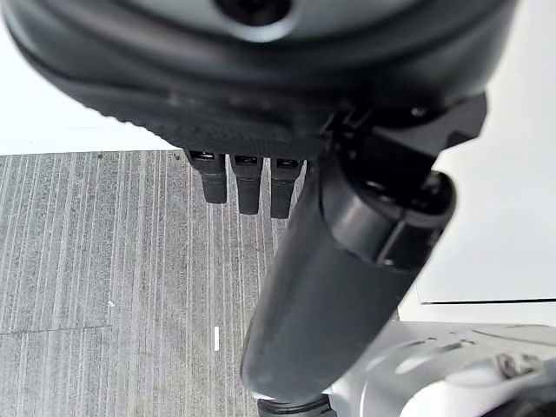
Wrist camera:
[request] Estimate how far the spot at pixel column 440, row 13 lies from the spot at pixel column 498, row 151 in the physical scene.
[reply] 0.363 m.
[request] how far away is the spot at pixel column 440, row 13 from the camera in this shot
[reply] 0.038 m.
[request] How far from the camera would you say the spot at pixel column 105, row 192 is?
[reply] 0.625 m.
[request] Would you say the spot at pixel column 34, row 129 is behind the spot at pixel column 215, row 140, depth-wise, from the camera's view? (Y/N)
[reply] Y.
[request] How far does the spot at pixel column 498, row 151 lie from the point of view of this shot?
[reply] 0.316 m.
[request] Identify the one closer to the camera: the spot at pixel column 416, row 380 or the spot at pixel column 208, row 382.
[reply] The spot at pixel column 416, row 380.
